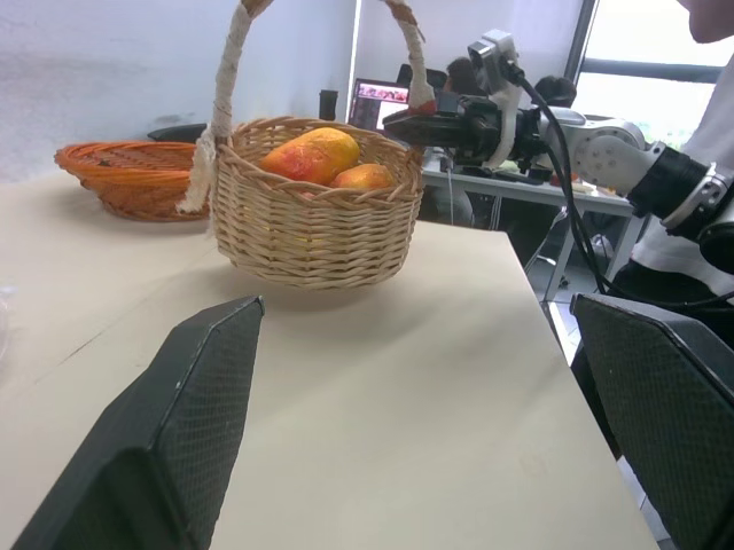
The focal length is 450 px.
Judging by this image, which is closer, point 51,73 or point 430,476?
point 430,476

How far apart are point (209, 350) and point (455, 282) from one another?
17.81 inches

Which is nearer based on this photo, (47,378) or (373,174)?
(47,378)

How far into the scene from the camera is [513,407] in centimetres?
32.6

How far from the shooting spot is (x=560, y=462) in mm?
284

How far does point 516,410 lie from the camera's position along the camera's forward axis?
32.4 cm

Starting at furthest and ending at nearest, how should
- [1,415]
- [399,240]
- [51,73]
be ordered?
[51,73] → [399,240] → [1,415]

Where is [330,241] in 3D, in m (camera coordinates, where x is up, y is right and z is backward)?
(0.027, -0.028, -0.349)

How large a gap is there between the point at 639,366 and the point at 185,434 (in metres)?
0.07

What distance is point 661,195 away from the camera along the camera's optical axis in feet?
1.27

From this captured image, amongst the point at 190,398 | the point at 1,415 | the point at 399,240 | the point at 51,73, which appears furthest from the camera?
the point at 51,73

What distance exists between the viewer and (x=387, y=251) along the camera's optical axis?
0.38 meters

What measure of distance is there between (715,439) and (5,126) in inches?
31.72

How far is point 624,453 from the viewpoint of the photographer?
82 mm

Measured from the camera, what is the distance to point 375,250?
0.37 m

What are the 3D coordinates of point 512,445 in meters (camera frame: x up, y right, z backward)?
(-0.110, 0.094, -0.292)

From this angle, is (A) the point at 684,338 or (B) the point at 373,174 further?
(B) the point at 373,174

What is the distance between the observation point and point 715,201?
1.210ft

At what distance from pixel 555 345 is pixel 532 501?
19.0cm

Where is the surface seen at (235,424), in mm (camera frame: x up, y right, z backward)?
(-27, -24, -82)

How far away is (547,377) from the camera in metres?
0.37

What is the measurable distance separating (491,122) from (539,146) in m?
0.06

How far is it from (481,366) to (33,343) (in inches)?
13.07
